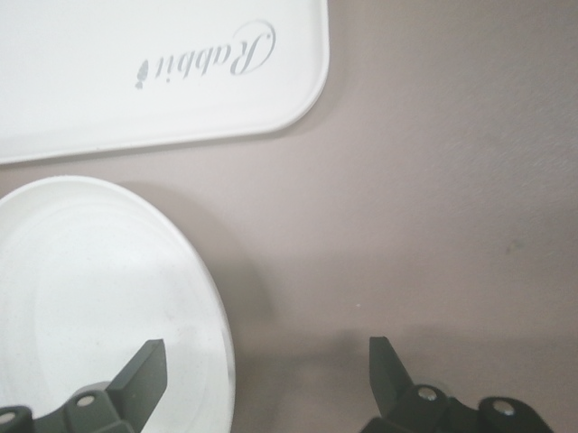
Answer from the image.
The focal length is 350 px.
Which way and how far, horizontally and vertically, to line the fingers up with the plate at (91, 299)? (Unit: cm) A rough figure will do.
left: 11 cm and up: 1 cm
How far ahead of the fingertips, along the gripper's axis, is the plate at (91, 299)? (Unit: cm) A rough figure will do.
about 4 cm
